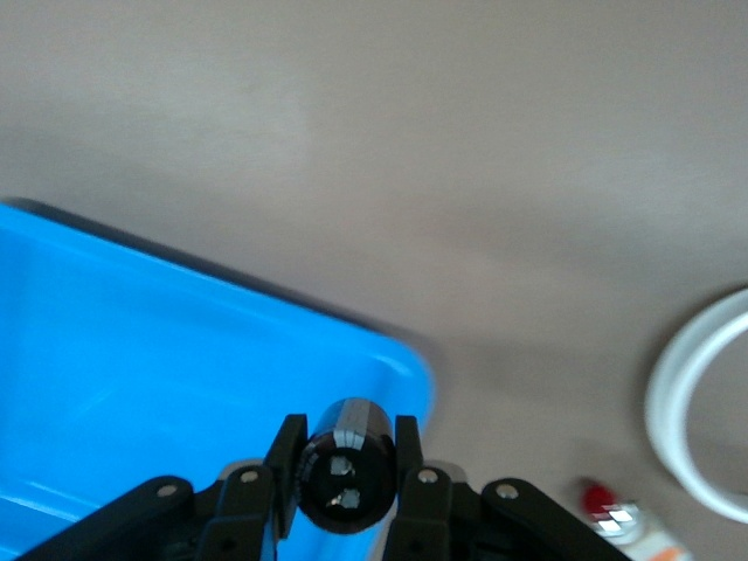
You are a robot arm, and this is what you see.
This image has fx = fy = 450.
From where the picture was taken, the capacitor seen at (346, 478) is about 13 cm away.
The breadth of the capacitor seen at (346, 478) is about 3 cm.
